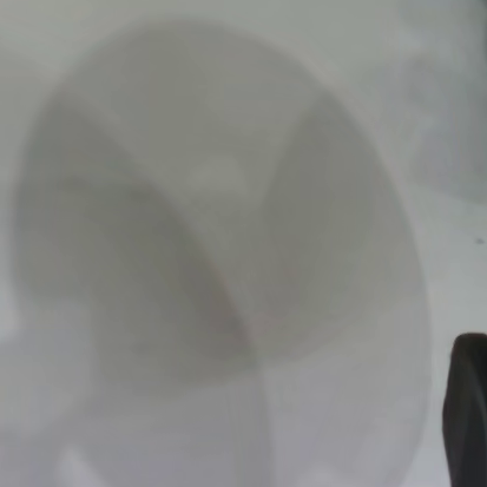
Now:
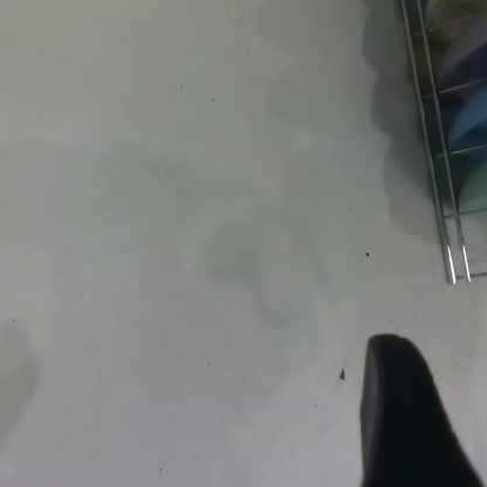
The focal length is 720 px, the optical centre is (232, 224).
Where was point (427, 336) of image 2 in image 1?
out of view
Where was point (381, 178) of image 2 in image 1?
out of view
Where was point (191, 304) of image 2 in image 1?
[330, 246]
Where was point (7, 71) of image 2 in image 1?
out of view
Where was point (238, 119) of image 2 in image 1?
[378, 80]
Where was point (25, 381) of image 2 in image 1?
[190, 281]
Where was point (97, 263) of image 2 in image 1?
[254, 186]
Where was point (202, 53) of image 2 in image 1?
[350, 11]
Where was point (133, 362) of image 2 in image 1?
[279, 288]
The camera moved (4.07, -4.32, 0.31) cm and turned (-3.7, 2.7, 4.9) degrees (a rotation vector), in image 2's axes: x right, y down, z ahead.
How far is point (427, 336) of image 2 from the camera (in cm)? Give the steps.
Match in image 1: out of view, so can't triangulate
Depth by eye ≈ 40.9 cm
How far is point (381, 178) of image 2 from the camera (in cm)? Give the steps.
Match in image 1: out of view, so can't triangulate
Depth by eye ≈ 39.9 cm
